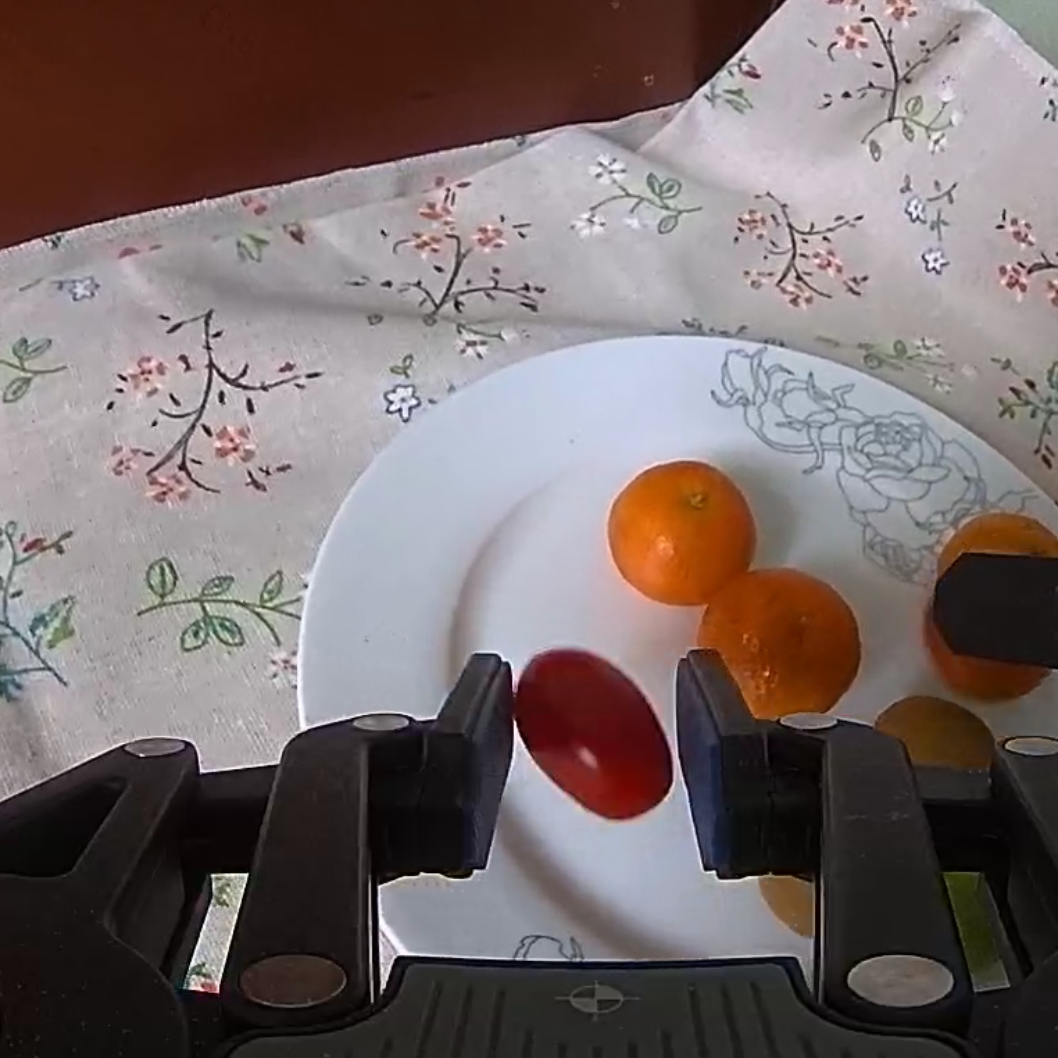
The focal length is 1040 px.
> Determine whether the red tomato or the white plate is closer to the camera.
red tomato
> The red tomato — how wide is it in reality (inches)?
0.7
> How long is the red tomato in reality (inches)?
1.1
